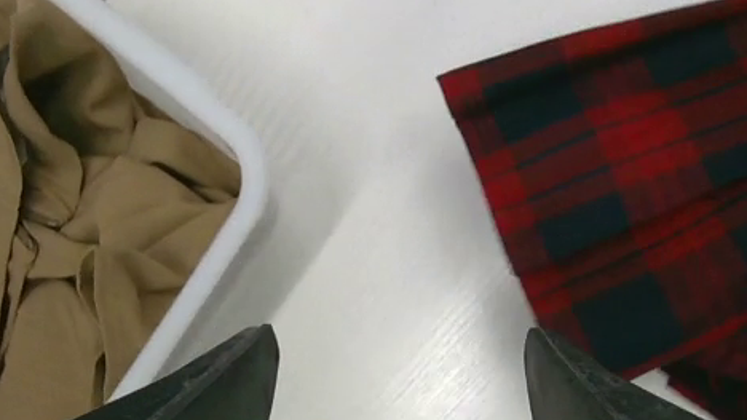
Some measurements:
<question>Fingertips to the white basket at column 233, row 214, what's the distance?</question>
<answer>183 millimetres</answer>
